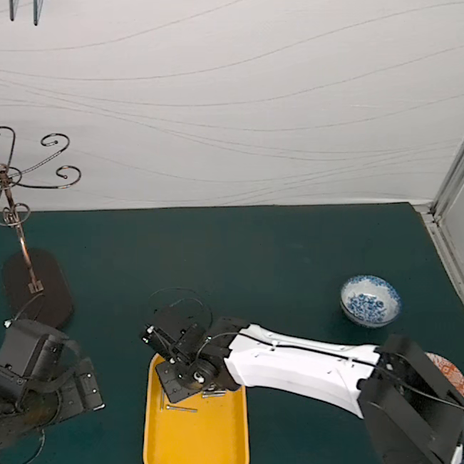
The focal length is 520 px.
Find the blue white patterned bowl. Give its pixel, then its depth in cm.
(371, 301), 105.9 cm
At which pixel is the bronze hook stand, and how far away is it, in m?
(38, 289), 1.072 m
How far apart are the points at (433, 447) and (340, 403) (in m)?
0.092
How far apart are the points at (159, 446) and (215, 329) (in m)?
0.308
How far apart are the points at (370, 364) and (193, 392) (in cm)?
35.7
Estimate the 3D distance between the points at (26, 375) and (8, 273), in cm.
59.4
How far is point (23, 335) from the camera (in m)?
0.557
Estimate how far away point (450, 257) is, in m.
1.214
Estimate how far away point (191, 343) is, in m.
0.712
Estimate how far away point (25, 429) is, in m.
0.579
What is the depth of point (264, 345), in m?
0.613
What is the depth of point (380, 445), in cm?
51.3
